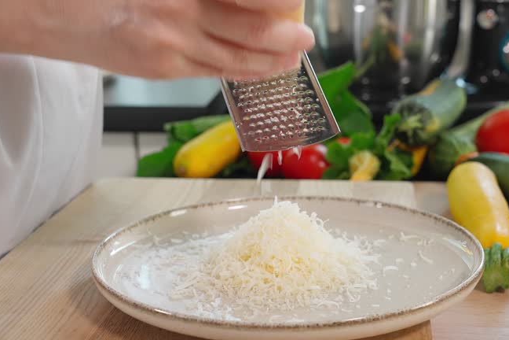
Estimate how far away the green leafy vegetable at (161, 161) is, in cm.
124.1
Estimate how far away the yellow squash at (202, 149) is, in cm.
121.5
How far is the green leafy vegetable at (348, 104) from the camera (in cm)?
135.9
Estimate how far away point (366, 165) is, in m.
1.157
